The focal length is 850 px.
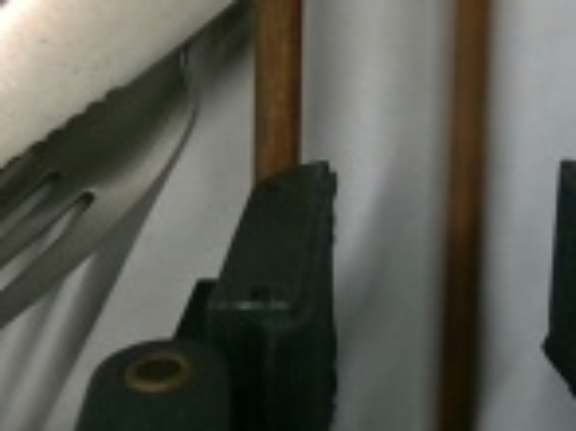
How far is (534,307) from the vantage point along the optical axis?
0.119 m

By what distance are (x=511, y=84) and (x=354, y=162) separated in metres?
0.026

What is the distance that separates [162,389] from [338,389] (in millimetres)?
55

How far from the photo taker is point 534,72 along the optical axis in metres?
0.124

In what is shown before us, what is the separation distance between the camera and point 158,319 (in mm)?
125

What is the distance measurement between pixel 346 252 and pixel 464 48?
0.035m

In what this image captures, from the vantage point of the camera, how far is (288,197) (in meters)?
0.092

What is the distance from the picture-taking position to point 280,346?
2.85 inches

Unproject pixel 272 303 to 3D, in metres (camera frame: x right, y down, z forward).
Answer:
(-0.001, 0.007, 0.074)

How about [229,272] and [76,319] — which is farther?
[76,319]

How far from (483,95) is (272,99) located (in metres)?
0.034

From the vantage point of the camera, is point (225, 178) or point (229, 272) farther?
point (225, 178)

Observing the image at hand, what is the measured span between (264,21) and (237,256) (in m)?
0.044

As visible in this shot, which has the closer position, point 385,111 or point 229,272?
point 229,272

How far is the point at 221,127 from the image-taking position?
0.128 m

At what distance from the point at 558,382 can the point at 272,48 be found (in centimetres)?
6.1

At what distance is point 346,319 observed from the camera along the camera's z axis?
122mm

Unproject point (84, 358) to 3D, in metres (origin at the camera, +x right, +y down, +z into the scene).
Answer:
(-0.028, 0.020, 0.125)

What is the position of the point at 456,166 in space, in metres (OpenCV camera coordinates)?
(0.025, -0.007, 0.123)

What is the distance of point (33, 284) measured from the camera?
0.128 metres

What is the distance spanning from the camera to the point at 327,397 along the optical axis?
87 millimetres
